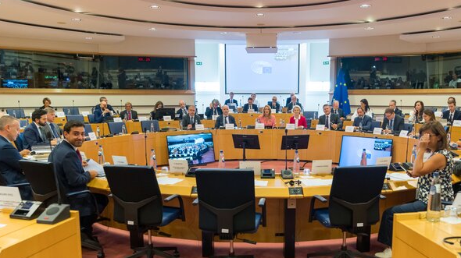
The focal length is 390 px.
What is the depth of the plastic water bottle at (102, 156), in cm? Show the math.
Endpoints: (99, 145), (101, 164)
Real size ≈ 27.3 cm
Size in the image = √((101 − 99)² + (164 − 145)²) = 19 px
Distance from the camera = focal length × real size / size in the image = 390 × 27.3 / 19 = 560.4 cm
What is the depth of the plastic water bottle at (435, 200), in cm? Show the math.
Endpoints: (436, 173), (433, 221)
Real size ≈ 31.1 cm
Size in the image = √((436 − 433)² + (221 − 173)²) = 48 px
Distance from the camera = focal length × real size / size in the image = 390 × 31.1 / 48 = 252.7 cm
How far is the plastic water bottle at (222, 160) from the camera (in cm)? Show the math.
Endpoints: (221, 149), (221, 168)
Real size ≈ 23.4 cm
Size in the image = 168 − 149 = 19 px
Distance from the camera = focal length × real size / size in the image = 390 × 23.4 / 19 = 480.3 cm
